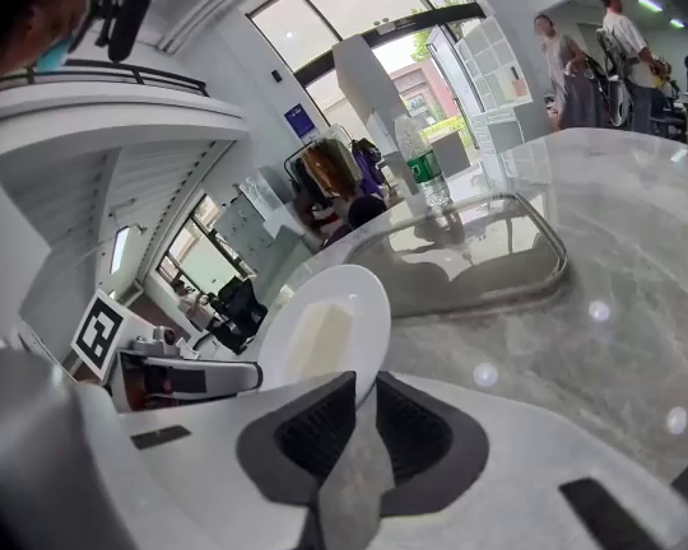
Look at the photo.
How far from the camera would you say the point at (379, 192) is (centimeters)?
264.0
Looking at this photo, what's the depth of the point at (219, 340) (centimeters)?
277.6
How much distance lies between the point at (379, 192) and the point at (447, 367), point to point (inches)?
111.5
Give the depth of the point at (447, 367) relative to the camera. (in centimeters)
14.8
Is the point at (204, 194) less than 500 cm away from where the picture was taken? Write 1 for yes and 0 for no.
1
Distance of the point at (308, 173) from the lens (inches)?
98.1
